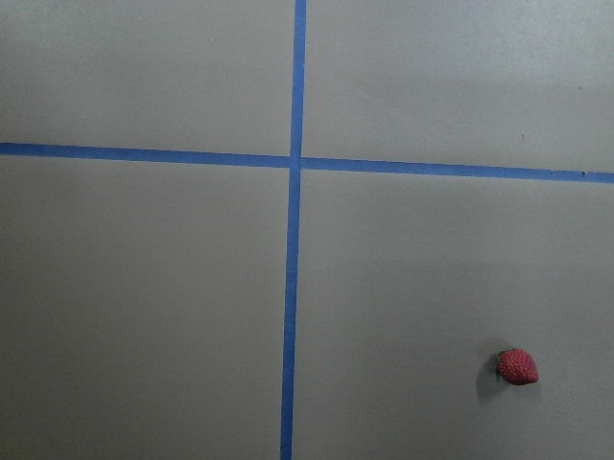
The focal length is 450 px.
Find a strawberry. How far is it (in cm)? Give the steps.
Location: (516, 368)
Edge pixels: (517, 349), (517, 384)
Span in the image = 384 - 349 = 35 px
Actual span ≈ 2.9 cm
Distance = focal length * actual span / span in the image = 450 * 2.9 / 35 = 37.3 cm
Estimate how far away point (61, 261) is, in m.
0.366
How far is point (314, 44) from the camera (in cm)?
38.3
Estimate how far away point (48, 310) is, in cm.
36.5
